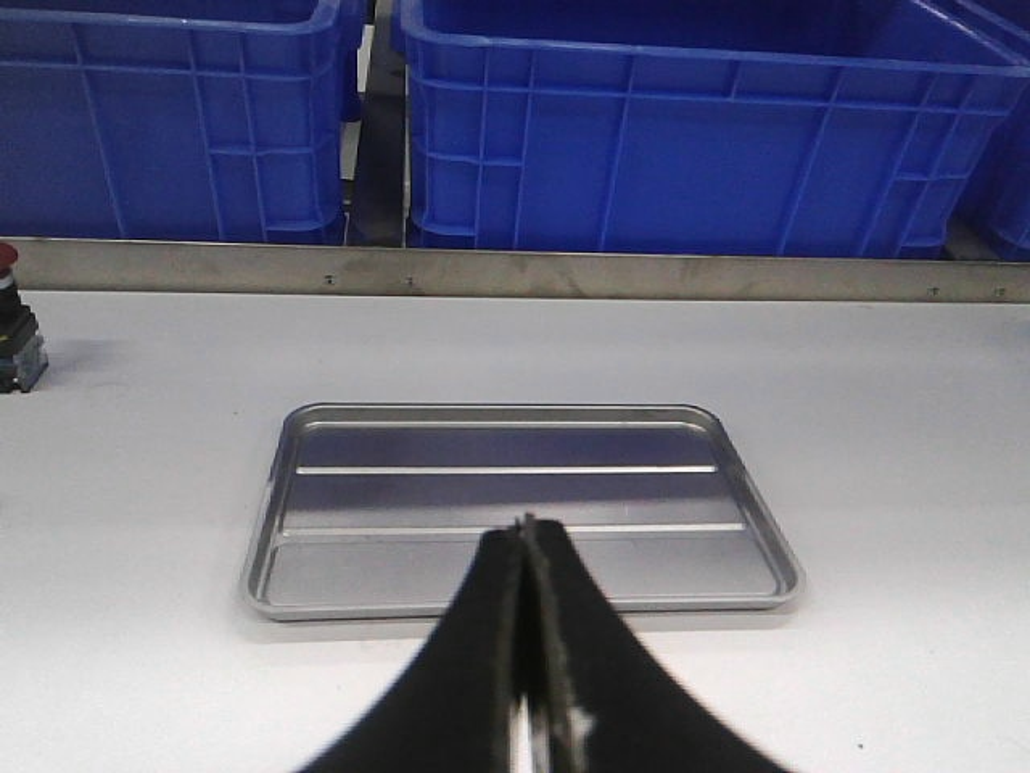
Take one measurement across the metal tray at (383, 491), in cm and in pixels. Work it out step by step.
Actual size ~ 24.2 cm
Opposite edges: (263, 512), (768, 512)
Size in the image = 768 - 263 = 505 px
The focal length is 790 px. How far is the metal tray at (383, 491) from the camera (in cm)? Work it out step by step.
Distance = focal length * actual size / size in the image = 790 * 24.2 / 505 = 37.9 cm
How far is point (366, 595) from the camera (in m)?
0.333
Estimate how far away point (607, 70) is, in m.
0.504
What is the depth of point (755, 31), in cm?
82.6
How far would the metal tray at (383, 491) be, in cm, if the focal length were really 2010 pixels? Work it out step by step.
Distance = focal length * actual size / size in the image = 2010 * 24.2 / 505 = 96.3 cm
